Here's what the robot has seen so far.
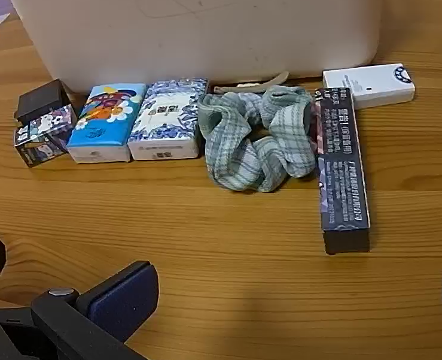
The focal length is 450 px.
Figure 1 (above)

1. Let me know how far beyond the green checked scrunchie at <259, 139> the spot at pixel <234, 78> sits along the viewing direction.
0.064 metres
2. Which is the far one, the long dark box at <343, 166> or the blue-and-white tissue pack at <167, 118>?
the blue-and-white tissue pack
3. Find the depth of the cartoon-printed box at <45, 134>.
0.316 metres
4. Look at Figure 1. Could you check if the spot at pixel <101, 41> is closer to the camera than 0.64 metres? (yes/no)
yes
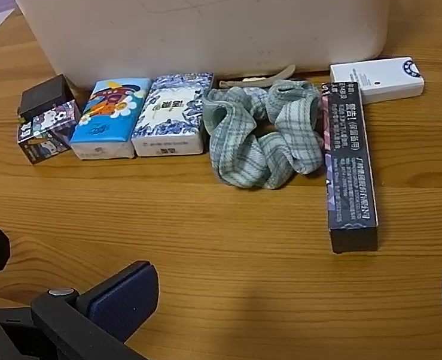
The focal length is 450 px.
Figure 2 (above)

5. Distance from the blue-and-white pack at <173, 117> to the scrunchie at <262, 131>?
0.061 metres
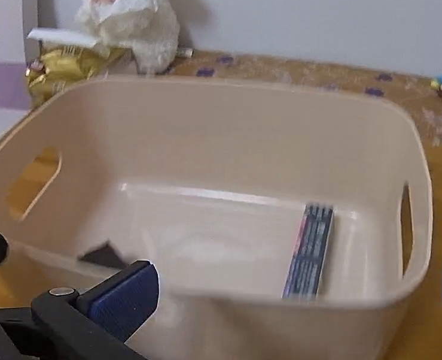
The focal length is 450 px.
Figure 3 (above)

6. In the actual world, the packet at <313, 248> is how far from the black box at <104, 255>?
0.162 metres
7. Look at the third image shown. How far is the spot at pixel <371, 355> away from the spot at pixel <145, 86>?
0.277 metres
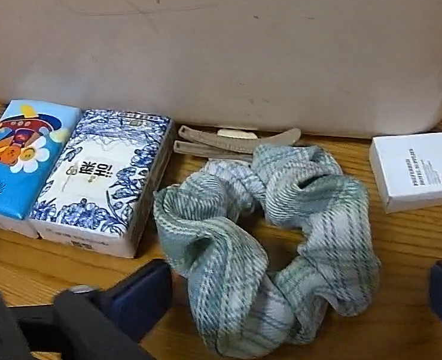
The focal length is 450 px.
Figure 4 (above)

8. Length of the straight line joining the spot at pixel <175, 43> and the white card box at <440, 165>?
0.117 metres
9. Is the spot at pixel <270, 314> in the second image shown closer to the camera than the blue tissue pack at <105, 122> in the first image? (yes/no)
yes
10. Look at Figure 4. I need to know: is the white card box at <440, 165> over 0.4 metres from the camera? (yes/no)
no
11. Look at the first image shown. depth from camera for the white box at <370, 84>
0.289 metres
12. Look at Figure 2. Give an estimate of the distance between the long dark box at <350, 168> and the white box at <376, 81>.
0.087 metres
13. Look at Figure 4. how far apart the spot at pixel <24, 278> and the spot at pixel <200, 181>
0.094 metres
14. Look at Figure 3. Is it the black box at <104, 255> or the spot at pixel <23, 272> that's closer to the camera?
the spot at pixel <23, 272>
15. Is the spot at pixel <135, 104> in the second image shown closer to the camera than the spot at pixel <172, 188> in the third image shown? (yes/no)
yes
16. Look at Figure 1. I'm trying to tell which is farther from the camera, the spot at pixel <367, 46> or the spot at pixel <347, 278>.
the spot at pixel <367, 46>
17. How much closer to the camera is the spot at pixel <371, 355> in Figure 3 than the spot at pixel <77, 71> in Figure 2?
0.104 metres
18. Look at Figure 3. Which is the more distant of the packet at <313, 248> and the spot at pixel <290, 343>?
the packet at <313, 248>
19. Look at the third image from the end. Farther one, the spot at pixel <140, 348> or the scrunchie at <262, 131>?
the scrunchie at <262, 131>
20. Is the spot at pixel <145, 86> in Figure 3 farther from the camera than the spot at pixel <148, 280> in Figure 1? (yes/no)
yes
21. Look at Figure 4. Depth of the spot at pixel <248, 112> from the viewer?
0.186 metres
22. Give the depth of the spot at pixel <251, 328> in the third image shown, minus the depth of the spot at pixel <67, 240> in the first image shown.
-0.062 metres
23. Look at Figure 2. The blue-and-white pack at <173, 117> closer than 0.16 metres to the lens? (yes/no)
no
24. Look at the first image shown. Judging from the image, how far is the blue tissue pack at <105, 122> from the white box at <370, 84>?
0.186 metres
